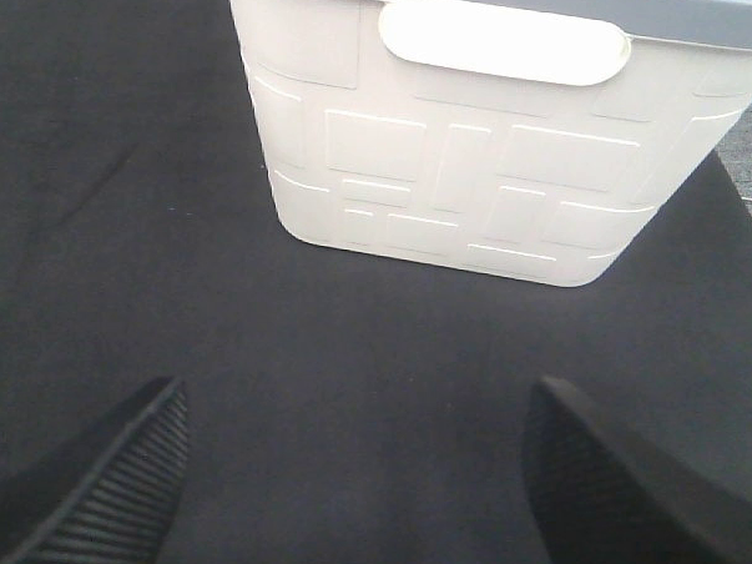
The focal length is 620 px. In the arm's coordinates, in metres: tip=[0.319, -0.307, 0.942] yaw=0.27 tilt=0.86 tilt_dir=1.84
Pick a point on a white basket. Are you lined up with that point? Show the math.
White basket: pixel (457, 170)
Going straight down, the gripper lands at: (345, 532)
Offset right in the picture ≈ 0.052 m
Offset up in the picture ≈ 0.154 m
Picture right, in the arm's axes = (cos(yaw), sin(yaw)) = (cos(0.27), sin(0.27)) = (0.964, 0.267)
Picture up, in the arm's axes = (-sin(yaw), cos(yaw)) = (-0.267, 0.964)
Move = offset right * picture right + offset up * picture up = 0.052 * (0.964, 0.267) + 0.154 * (-0.267, 0.964) = (0.009, 0.162) m
Target = tip + move = (0.319, -0.307) + (0.009, 0.162) = (0.328, -0.145) m
Distance to move = sqrt(0.009^2 + 0.162^2) = 0.162 m
Lined up (within 0.02 m)? 0.162 >= 0.02, so no
